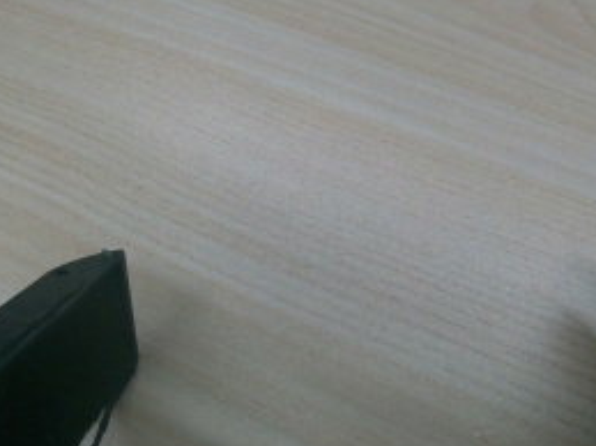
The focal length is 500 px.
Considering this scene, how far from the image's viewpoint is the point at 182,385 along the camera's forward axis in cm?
9.6

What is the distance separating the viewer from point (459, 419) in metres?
0.090

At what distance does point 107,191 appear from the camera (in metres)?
0.118

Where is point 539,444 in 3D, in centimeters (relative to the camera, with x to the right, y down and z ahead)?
(4.4, 4.0, 8.7)

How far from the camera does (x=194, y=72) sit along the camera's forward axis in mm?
134

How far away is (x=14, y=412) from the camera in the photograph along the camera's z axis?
2.27 inches

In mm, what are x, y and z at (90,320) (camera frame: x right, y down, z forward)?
(-29, 14, 71)

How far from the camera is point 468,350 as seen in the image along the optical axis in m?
0.096

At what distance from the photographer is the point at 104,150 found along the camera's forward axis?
12.3cm

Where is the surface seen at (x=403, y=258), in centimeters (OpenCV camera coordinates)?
(2.3, 0.8, 10.6)

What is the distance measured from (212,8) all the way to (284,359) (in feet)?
0.338

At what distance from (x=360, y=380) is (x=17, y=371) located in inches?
2.30

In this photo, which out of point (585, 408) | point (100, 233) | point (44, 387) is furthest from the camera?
point (100, 233)

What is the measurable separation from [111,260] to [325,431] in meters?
0.048

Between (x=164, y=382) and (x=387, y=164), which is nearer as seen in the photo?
(x=164, y=382)

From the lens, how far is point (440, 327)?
0.322 ft

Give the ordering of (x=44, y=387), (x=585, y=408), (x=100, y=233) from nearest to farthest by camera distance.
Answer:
(x=44, y=387) → (x=585, y=408) → (x=100, y=233)

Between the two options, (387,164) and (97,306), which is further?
(387,164)

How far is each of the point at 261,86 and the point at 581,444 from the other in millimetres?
107

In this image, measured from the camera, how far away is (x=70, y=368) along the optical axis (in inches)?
2.65

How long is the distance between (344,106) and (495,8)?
5.8 cm

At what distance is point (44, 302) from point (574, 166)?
112 millimetres

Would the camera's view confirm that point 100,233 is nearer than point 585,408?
No
